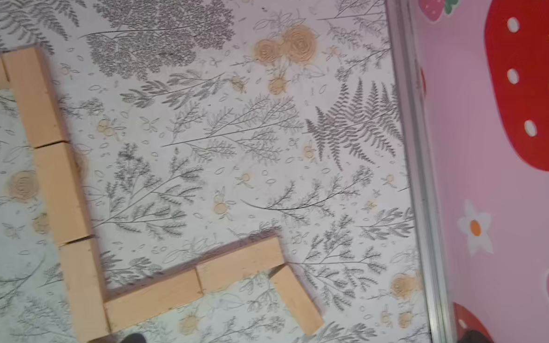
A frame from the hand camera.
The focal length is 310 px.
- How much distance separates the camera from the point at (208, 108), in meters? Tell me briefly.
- From where the picture was taken, the point at (208, 108) is about 0.362 m away.
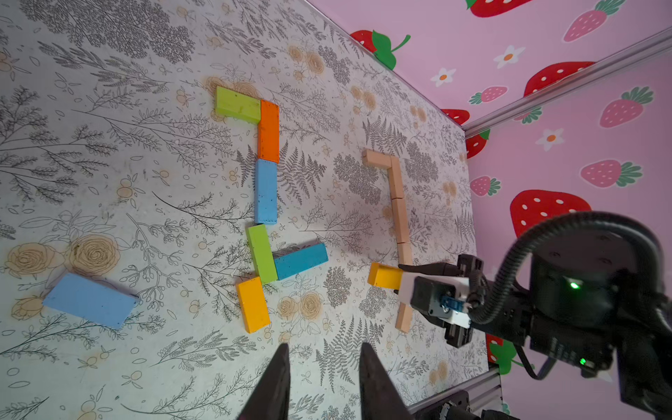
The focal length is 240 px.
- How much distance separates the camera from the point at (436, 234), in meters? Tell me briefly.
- From where the picture was taken, the point at (436, 234) is about 0.593 m away.
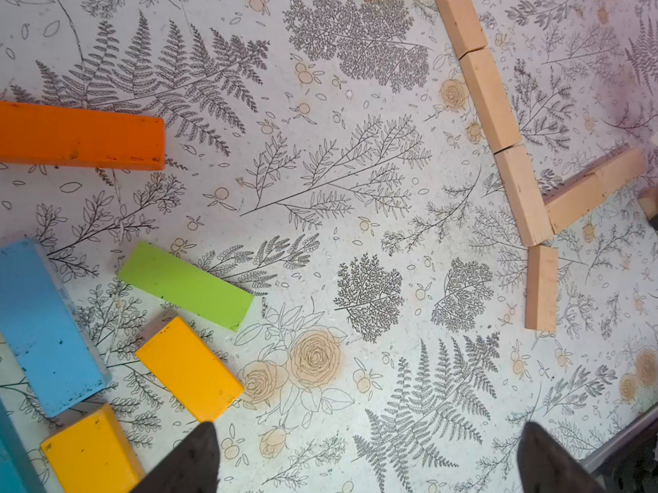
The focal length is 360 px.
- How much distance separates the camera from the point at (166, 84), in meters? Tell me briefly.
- From where the picture was taken, the point at (166, 84) is about 0.251 m away.
